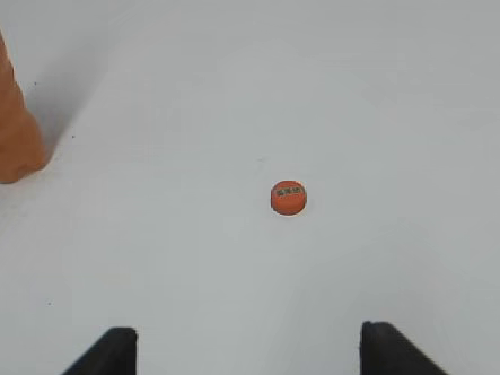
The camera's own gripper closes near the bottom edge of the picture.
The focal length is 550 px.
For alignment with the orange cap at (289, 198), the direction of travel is right.
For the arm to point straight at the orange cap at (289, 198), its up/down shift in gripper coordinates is 7.0 cm down.
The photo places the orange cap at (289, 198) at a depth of 43.9 cm.
